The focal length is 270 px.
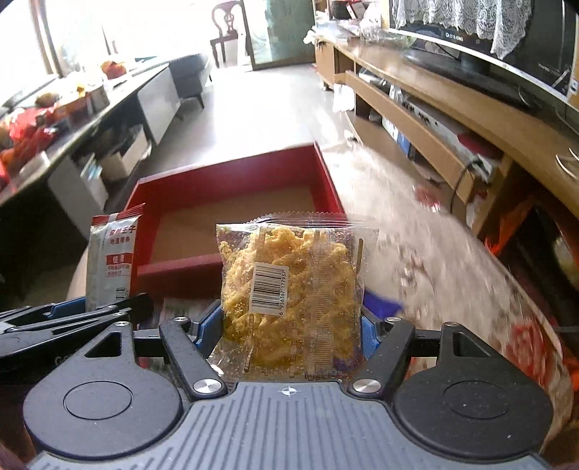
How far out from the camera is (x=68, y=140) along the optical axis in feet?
1.673

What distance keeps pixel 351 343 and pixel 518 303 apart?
0.278 m

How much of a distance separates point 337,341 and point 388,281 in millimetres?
195

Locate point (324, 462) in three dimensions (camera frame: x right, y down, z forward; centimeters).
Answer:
(0.6, 3.7, 3.4)

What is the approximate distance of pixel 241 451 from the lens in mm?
37

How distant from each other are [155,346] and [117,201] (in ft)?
2.777

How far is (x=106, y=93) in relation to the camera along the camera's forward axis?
686 mm

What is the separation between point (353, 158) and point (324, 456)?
457 mm

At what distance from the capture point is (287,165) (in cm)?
37.9

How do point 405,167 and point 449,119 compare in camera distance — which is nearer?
point 449,119

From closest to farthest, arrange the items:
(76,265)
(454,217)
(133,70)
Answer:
(454,217), (76,265), (133,70)

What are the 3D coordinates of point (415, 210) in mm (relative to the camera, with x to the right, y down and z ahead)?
(177, -46, 348)

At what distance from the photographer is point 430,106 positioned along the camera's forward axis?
0.488 m

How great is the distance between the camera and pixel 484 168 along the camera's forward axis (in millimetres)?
344

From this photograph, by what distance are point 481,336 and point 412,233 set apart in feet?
0.518

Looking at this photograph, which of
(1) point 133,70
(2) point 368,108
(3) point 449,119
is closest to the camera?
(3) point 449,119

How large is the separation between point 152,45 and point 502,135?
3.930 metres

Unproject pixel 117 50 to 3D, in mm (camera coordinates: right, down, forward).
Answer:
(-2357, -2649, 2405)

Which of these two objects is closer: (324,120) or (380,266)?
(380,266)

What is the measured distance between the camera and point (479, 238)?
416mm

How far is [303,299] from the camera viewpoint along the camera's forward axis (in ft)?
0.382

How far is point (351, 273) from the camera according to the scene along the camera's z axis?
12.3 cm

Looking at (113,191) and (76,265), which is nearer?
(76,265)
